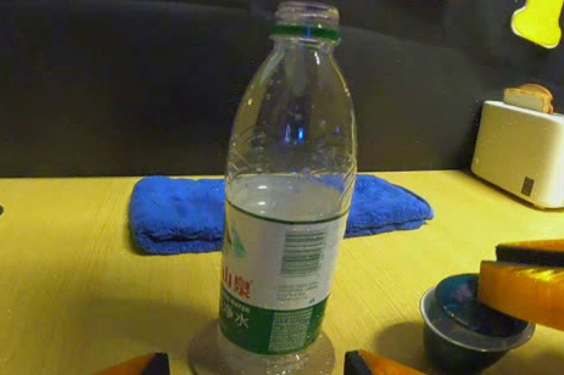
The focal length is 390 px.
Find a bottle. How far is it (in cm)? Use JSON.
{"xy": [286, 203], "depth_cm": 15.6}
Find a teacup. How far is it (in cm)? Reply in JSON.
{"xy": [469, 329], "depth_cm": 18.1}
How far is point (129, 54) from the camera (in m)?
0.410
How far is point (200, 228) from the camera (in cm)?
35.4
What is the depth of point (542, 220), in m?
0.454
